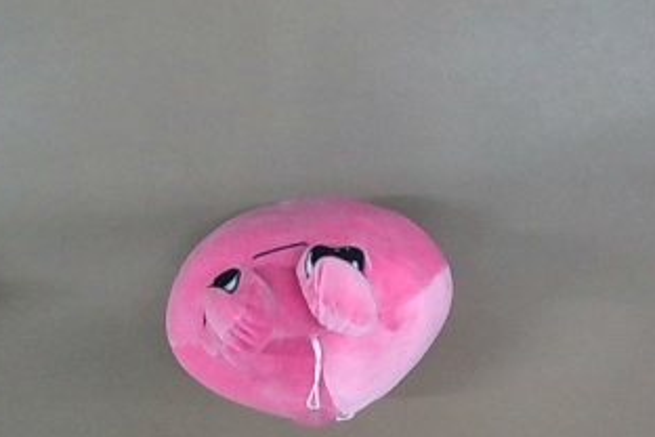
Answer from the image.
I'm about to grab the pink toy located at (303, 309). How wide is it (cm)? 16.5 centimetres
